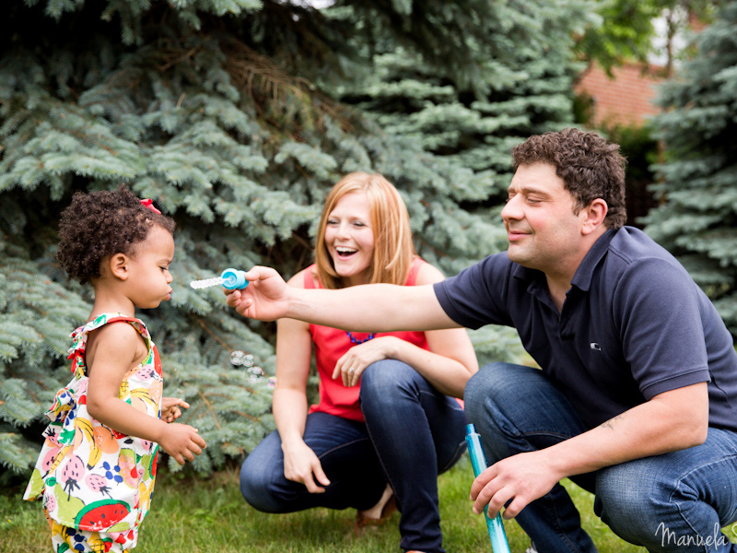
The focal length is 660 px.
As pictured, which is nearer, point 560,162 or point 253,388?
point 560,162

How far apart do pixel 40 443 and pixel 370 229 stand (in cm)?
163

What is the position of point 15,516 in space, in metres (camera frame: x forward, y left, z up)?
(2.45, 1.30, -0.89)

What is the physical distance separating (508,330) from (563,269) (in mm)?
1635

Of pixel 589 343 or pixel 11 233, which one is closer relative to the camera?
pixel 589 343

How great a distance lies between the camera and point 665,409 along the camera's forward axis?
154 cm

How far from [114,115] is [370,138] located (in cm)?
136

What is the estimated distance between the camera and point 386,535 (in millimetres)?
2382

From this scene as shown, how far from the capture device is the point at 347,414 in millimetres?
2425

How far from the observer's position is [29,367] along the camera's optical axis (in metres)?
2.60

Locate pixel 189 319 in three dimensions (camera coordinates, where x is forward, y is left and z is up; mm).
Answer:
(3105, 841, -201)

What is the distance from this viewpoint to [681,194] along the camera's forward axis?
6.88 meters

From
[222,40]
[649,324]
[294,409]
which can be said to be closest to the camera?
[649,324]

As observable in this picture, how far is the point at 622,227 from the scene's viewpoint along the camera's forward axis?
1.83m

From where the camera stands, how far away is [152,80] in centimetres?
322

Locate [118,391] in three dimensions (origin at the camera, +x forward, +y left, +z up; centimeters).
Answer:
(174, 66, -30)

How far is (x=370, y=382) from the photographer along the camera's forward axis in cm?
215

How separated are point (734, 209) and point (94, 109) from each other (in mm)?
6068

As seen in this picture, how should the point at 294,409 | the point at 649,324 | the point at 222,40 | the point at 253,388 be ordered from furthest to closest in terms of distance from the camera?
the point at 222,40, the point at 253,388, the point at 294,409, the point at 649,324

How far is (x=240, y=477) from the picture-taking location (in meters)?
2.28

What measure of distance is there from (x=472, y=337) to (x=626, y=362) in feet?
5.07

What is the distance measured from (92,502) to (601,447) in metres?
1.29

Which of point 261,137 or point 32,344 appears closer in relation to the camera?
point 32,344
